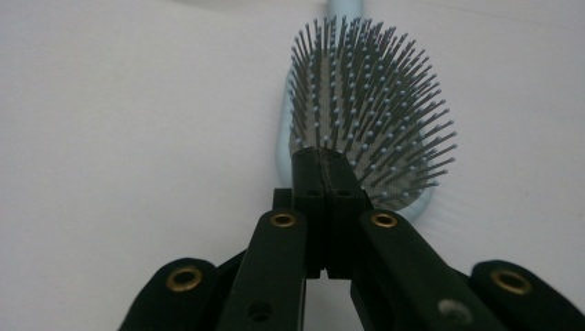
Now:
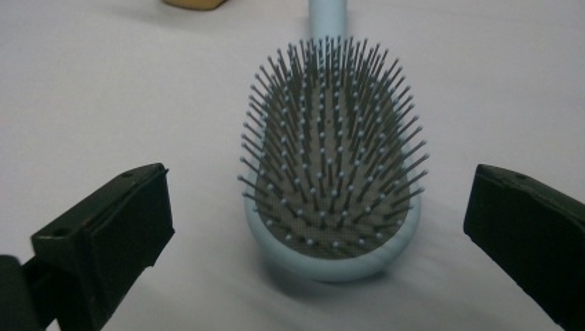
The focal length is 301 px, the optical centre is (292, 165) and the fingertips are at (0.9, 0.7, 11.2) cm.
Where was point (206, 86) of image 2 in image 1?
[224, 61]
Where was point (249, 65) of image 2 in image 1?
[266, 43]
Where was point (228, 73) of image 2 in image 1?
[245, 50]
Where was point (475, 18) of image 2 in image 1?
[483, 15]
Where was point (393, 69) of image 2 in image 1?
[410, 50]
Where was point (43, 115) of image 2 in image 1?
[60, 79]
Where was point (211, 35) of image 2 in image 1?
[227, 13]
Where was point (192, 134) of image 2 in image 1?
[213, 104]
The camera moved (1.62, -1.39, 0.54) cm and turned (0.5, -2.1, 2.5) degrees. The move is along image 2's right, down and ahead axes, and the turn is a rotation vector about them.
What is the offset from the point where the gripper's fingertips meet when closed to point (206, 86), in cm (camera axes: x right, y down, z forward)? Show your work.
Match in image 1: (224, 61)
Lens distortion: small
Without the rotation = (224, 61) rotated by (-0.5, 2.1, -2.5) degrees = (231, 68)
Parallax in x = 231 - 206 = 25 px
Pixels from centre = 231 - 292 = -61 px
Depth = (focal length × move right - pixels from centre × move ahead) / parallax = (301 × 1.62 - (-61) × 0.54) / 25 = (487.62 - (-32.94)) / 25 = 520.56 / 25 = 20.8 cm
Right of the camera = (x - centre x) × depth / focal length = (206 - 292) × 20.8 / 301 = -5.9 cm
Down from the camera = (y - centre y) × depth / focal length = (86 - 165) × 20.8 / 301 = -5.5 cm
From the fingertips = (right, down, depth) - fingertips = (-5.9, -5.5, 20.8) - (0.9, 0.7, 11.2) = (-6.8, -6.2, 9.6) cm
Would the fingertips close on that exact spot? no
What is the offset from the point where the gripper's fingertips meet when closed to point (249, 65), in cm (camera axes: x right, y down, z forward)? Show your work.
Match in image 1: (266, 43)
Lens distortion: small
Without the rotation = (266, 43) rotated by (-0.5, 2.1, -2.5) degrees = (272, 47)
Parallax in x = 272 - 249 = 23 px
Pixels from centre = 272 - 292 = -20 px
Depth = (focal length × move right - pixels from centre × move ahead) / parallax = (301 × 1.62 - (-20) × 0.54) / 23 = (487.62 - (-10.8)) / 23 = 498.42 / 23 = 21.7 cm
Right of the camera = (x - centre x) × depth / focal length = (249 - 292) × 21.7 / 301 = -3.1 cm
Down from the camera = (y - centre y) × depth / focal length = (65 - 165) × 21.7 / 301 = -7.2 cm
From the fingertips = (right, down, depth) - fingertips = (-3.1, -7.2, 21.7) - (0.9, 0.7, 11.2) = (-4.0, -7.9, 10.5) cm
Would the fingertips close on that exact spot? no
